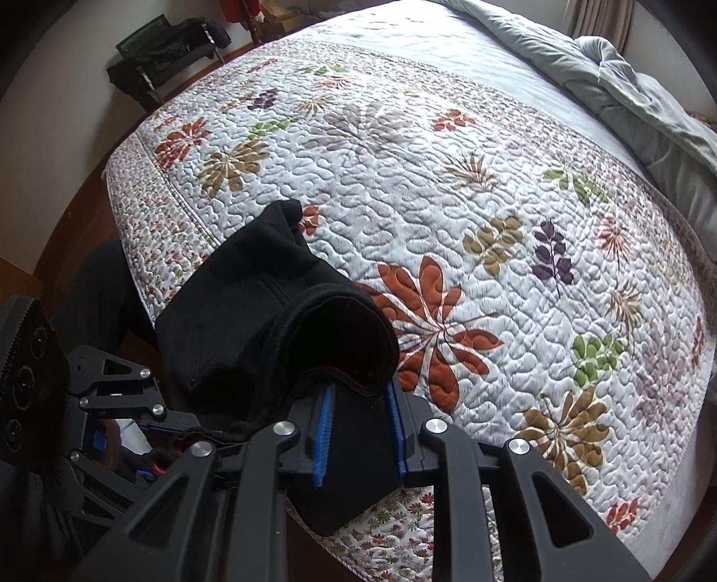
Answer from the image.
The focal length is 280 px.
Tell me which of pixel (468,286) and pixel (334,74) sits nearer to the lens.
pixel (468,286)
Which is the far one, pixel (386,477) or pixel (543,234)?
pixel (543,234)
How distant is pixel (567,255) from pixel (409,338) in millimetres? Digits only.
229
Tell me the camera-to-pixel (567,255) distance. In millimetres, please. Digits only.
264
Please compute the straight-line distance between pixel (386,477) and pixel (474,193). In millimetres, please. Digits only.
332
